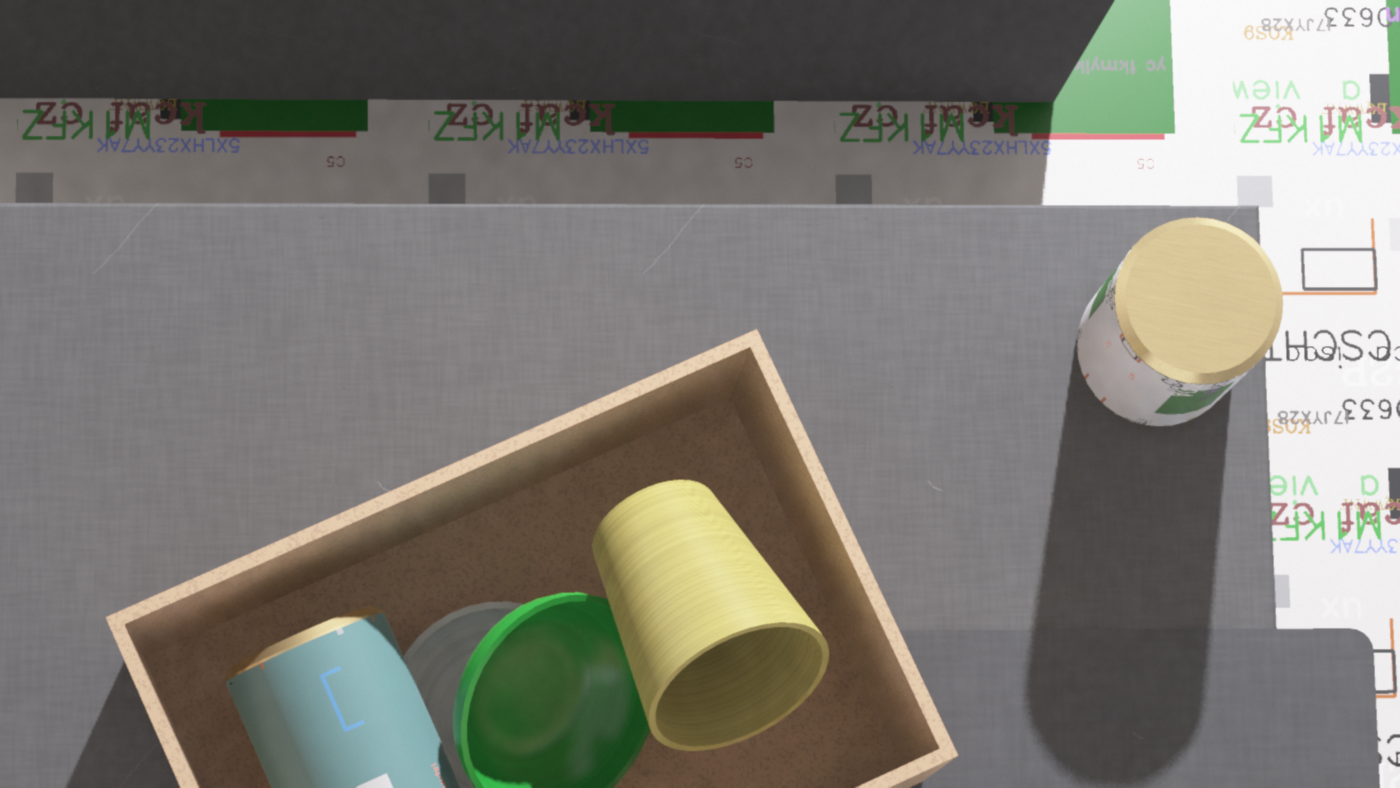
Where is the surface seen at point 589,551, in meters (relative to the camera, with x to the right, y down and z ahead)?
(-0.050, 0.071, 1.762)

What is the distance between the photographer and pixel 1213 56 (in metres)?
2.493

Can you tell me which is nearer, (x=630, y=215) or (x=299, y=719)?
(x=299, y=719)

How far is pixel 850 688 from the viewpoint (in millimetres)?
1758

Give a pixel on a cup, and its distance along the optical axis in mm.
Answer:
[695, 605], 1615 mm

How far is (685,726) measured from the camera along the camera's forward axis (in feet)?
5.441

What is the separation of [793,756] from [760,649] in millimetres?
93

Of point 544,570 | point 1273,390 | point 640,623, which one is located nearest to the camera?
point 640,623

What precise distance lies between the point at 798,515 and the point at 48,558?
1.103 ft

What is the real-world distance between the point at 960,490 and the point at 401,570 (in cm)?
25.7

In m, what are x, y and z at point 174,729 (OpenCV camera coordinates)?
(-0.229, 0.146, 1.703)

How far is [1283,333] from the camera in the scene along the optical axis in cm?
246.2

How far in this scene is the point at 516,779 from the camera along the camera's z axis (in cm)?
170.0

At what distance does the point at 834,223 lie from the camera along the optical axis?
5.910 ft

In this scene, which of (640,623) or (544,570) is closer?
(640,623)

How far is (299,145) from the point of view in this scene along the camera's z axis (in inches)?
96.16

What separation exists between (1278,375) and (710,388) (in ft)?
2.671

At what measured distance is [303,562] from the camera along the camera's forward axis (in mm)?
1681
